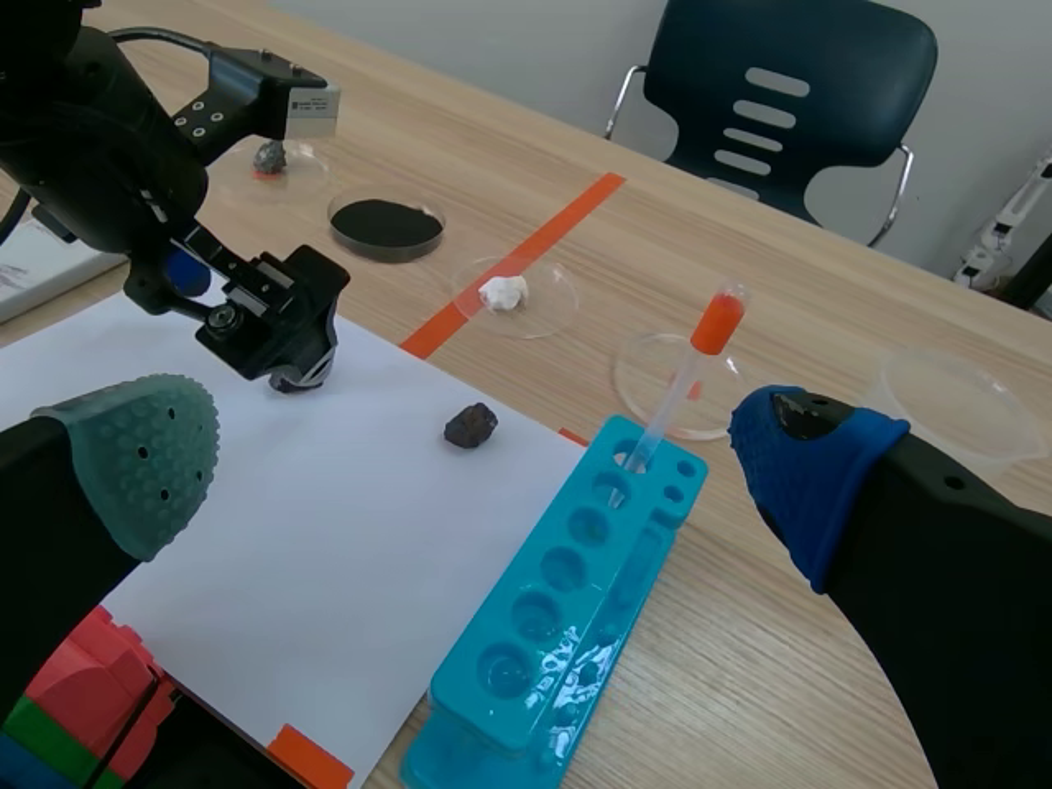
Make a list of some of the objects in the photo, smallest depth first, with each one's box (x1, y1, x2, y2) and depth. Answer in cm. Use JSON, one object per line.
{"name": "green plastic block", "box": [2, 697, 123, 789], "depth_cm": 19.5}
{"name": "blue test tube rack", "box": [401, 418, 707, 789], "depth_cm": 20.4}
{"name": "red plastic block", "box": [26, 607, 173, 779], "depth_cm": 21.3}
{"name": "plastic tube with orange cap", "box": [625, 283, 750, 472], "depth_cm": 22.8}
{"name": "white paper sheet", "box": [0, 296, 582, 787], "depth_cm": 30.4}
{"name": "dark brown rock", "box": [444, 403, 498, 449], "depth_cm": 34.6}
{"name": "clear petri dish", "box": [613, 334, 761, 441], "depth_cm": 43.0}
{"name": "white powder clump", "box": [478, 276, 528, 312], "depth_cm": 43.7}
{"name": "clear petri dish", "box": [450, 256, 580, 339], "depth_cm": 45.8}
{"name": "clear petri dish", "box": [863, 348, 1049, 478], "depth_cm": 46.2}
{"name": "petri dish with black powder", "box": [329, 186, 445, 263], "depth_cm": 48.4}
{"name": "clear petri dish", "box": [209, 136, 330, 207], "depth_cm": 49.7}
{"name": "dark brown rock", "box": [253, 141, 288, 176], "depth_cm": 50.0}
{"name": "dark blue chair", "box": [605, 0, 937, 247], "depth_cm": 109.1}

